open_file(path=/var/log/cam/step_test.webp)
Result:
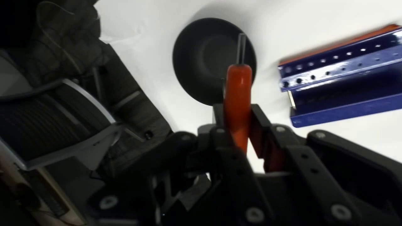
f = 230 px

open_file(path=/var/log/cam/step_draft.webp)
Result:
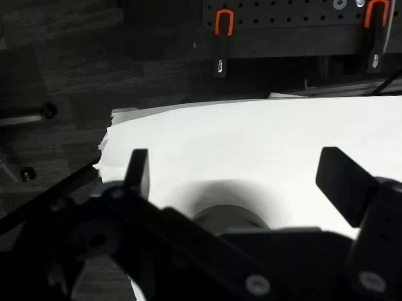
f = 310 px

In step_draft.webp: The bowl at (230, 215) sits 19.1 inches from the camera.
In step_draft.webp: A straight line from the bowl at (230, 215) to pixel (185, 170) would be 4.1 inches long.
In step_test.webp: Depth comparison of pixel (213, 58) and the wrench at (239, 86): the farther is pixel (213, 58).
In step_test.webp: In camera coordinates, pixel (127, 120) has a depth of 73.3 inches.
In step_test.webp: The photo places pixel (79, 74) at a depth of 73.7 inches.
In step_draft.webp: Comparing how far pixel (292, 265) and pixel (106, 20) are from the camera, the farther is pixel (106, 20).
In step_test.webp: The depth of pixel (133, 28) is 20.7 inches.
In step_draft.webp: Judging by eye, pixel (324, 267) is 3.4 inches from the camera.
